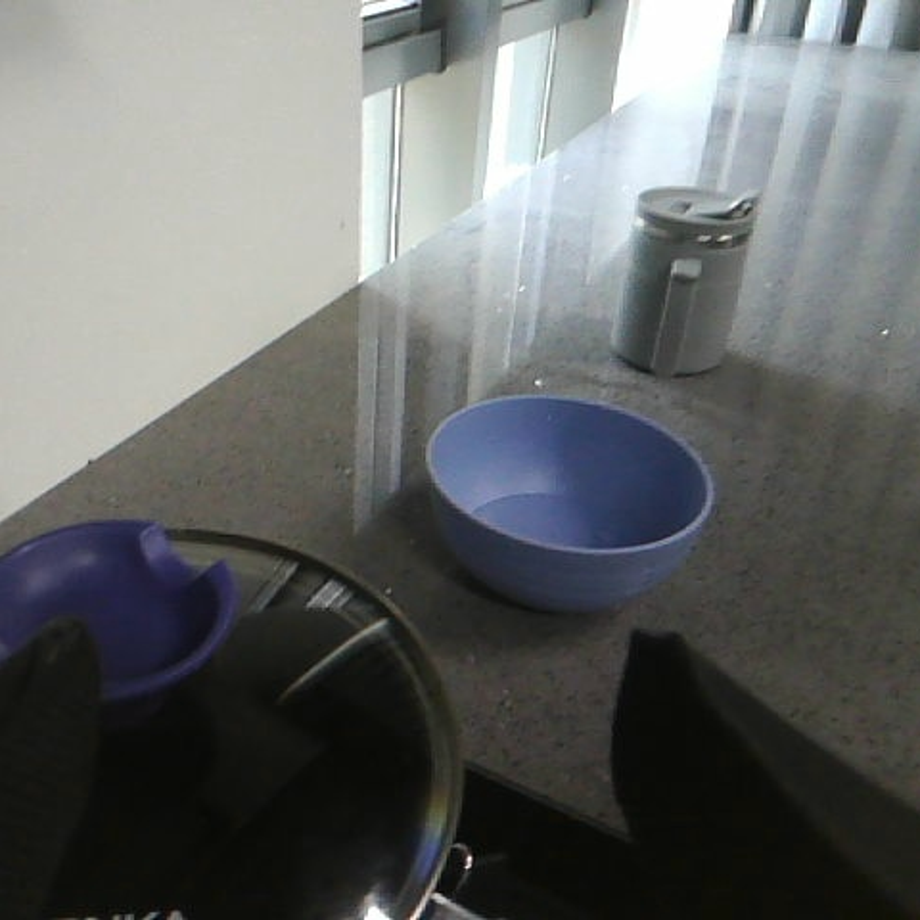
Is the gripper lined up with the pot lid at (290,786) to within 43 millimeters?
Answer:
No.
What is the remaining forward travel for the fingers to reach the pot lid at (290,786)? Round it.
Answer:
Around 3 inches.
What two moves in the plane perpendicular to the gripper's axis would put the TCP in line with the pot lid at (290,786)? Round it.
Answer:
1 inch left; 4 inches down.
